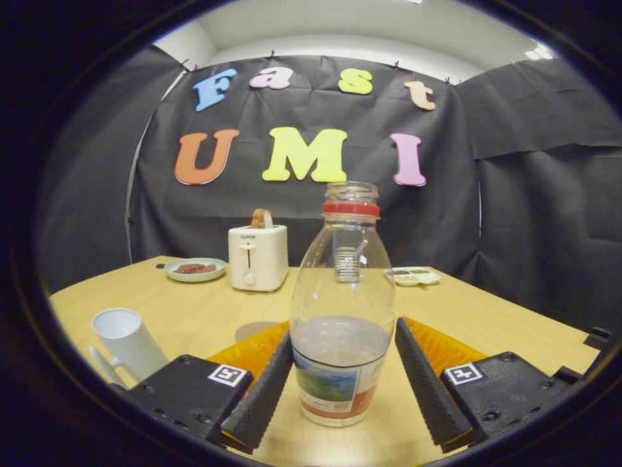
Input: What's the length of the vector from the toaster at (258,257) to the small tray at (416,275)? Use cm. Reply in plain English.
Output: Approximately 43.3 cm.
Input: What's the camera's distance to the point at (220,205)? Use cm. Reply in plain English.
Output: Its depth is about 80.6 cm.
Input: how far is the point at (220,205) from the plate at (194,268) in real life
Use cm. Reply in plain English.
Output: Somewhere around 33.2 cm.
Input: How much distance separates the camera from the tabletop at (482,325)? Use cm. Reply in plain English.
Output: Approximately 24.1 cm.
Input: Report the depth value at the plate at (194,268). Use cm. Reply in plain English.
Output: About 58.1 cm.
